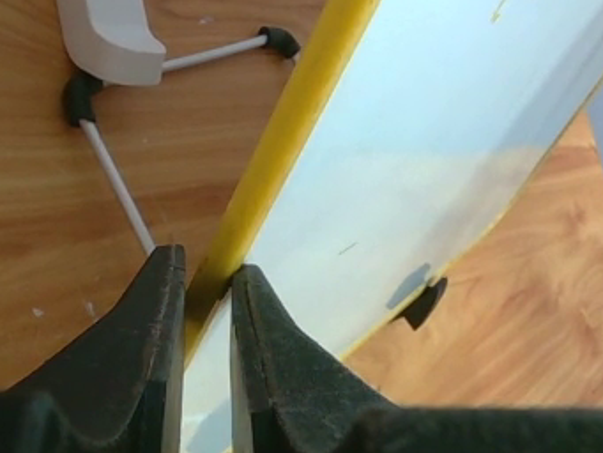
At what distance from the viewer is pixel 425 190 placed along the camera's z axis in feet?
0.722

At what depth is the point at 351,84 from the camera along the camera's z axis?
0.126 m

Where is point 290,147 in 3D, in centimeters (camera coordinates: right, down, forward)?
(-0.2, -1.3, 12.5)

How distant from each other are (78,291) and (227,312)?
0.142 metres

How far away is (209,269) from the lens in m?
0.138

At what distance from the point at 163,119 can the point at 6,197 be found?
0.287 feet

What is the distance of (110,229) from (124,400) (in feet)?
0.714

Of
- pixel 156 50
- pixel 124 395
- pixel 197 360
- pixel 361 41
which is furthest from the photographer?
pixel 156 50

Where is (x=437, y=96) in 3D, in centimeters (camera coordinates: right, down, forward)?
(2.9, -2.9, 17.2)

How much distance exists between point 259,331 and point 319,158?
1.67 inches

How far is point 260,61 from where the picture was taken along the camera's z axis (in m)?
0.383

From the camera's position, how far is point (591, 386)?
2.023ft

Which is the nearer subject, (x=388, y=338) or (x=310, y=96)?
(x=310, y=96)

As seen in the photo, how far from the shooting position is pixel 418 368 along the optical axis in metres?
0.435

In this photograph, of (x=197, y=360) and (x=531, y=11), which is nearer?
(x=197, y=360)

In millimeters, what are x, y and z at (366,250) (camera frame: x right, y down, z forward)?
(17, 6, 212)

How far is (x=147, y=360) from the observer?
0.090 metres

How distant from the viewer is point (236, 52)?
1.199 ft

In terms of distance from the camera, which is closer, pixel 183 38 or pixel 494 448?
pixel 494 448

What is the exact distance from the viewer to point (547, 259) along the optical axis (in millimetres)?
611

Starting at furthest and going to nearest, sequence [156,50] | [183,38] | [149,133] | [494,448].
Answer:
[183,38]
[149,133]
[156,50]
[494,448]

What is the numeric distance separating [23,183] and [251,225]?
0.157 meters

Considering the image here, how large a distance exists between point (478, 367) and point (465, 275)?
2.25 inches
